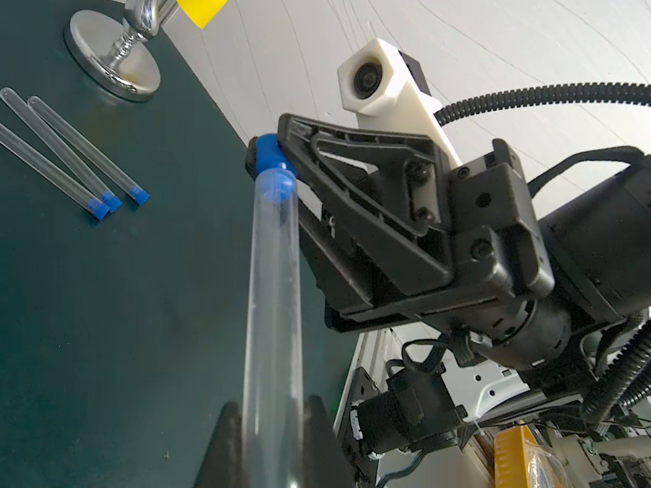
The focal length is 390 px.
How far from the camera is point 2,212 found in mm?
304

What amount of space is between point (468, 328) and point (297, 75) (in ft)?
2.10

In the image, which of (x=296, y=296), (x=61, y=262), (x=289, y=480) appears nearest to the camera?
(x=289, y=480)

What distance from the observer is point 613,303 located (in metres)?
0.23

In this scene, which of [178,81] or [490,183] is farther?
[178,81]

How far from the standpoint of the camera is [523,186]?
19.9 cm

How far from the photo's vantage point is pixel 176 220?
1.602 ft

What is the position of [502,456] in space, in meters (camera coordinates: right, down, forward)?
(0.341, 0.392, 0.902)

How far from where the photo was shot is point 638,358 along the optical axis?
0.751 ft

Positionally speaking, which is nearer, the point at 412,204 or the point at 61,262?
the point at 412,204

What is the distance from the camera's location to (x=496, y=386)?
19.91 inches

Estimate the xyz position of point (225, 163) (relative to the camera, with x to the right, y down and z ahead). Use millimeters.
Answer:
(-179, -134, 665)

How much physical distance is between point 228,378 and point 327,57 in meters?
0.56

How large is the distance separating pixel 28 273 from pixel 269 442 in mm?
324

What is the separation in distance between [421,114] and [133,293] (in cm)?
31.6

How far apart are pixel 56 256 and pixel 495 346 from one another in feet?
1.15

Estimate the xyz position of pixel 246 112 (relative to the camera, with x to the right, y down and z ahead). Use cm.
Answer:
(-16.7, -25.7, 78.5)

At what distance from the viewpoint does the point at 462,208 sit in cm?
19.2

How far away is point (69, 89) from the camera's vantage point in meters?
0.44

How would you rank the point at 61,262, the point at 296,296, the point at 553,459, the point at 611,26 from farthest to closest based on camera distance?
1. the point at 553,459
2. the point at 611,26
3. the point at 61,262
4. the point at 296,296

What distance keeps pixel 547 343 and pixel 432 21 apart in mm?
603

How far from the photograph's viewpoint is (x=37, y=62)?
1.363ft
